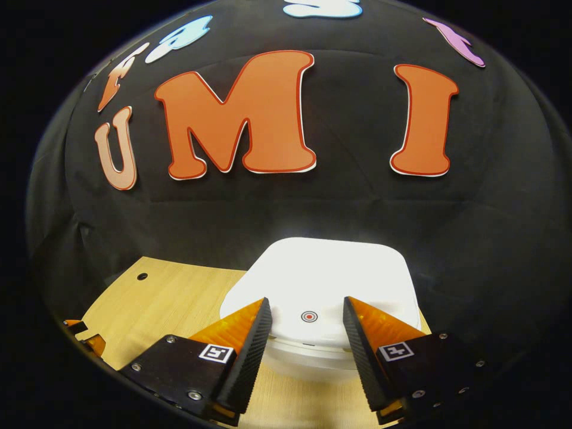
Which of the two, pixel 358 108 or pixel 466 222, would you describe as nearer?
pixel 358 108

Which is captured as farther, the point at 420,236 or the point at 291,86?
the point at 420,236

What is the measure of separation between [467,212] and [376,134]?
1.241ft

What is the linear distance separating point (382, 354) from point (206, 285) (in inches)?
24.00

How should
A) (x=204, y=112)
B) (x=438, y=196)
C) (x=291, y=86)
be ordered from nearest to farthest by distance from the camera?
(x=291, y=86) < (x=204, y=112) < (x=438, y=196)

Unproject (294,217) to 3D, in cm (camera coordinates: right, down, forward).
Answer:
(2.0, 0.7, 44.7)

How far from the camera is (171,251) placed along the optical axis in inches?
24.37

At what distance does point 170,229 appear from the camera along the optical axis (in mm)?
542

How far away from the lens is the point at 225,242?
53.6 centimetres

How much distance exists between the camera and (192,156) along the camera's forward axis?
373mm

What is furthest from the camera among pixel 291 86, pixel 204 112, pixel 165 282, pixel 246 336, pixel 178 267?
pixel 178 267

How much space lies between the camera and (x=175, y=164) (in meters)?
0.389

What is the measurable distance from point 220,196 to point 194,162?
0.113m

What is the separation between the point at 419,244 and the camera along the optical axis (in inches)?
17.56

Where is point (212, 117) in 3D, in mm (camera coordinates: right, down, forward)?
(-152, -219, 318)

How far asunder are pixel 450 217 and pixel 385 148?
29.9 cm

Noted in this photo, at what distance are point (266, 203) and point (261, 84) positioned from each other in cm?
29.2

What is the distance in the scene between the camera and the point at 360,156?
34.3cm

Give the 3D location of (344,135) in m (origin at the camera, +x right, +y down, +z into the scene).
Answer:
(0.108, -0.171, 0.323)

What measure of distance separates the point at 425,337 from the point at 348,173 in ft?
1.173

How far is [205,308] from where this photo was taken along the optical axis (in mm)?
454

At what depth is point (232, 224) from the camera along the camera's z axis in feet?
1.598

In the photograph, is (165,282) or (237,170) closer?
(237,170)
